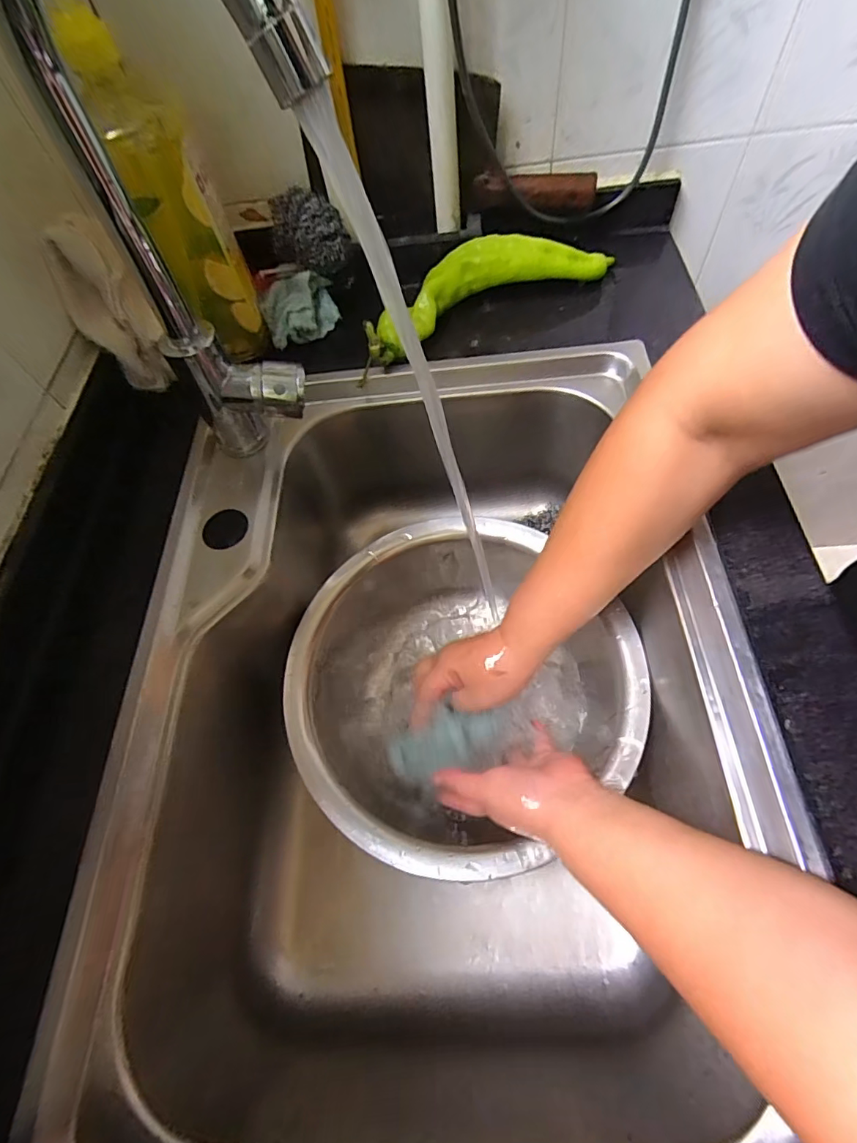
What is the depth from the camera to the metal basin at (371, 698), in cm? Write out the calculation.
Edges: (283, 700), (652, 700)
Actual size parallel to the image plane ≈ 34.3 cm
Size in the image = 652 - 283 = 369 px
Focal length ≈ 500 px
Depth = focal length × actual size / size in the image = 500 × 34.3 / 369 = 46.5 cm
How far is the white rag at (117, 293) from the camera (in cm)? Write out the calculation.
Edges: (55, 222), (163, 391)
Actual size parallel to the image plane ≈ 18.4 cm
Size in the image = √((163 - 55)² + (391 - 222)²) = 201 px
Depth = focal length × actual size / size in the image = 500 × 18.4 / 201 = 45.8 cm
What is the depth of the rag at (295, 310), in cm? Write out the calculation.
Edges: (289, 272), (312, 342)
Actual size parallel to the image plane ≈ 7.7 cm
Size in the image = √((312 - 289)² + (342 - 272)²) = 74 px
Depth = focal length × actual size / size in the image = 500 × 7.7 / 74 = 52.0 cm
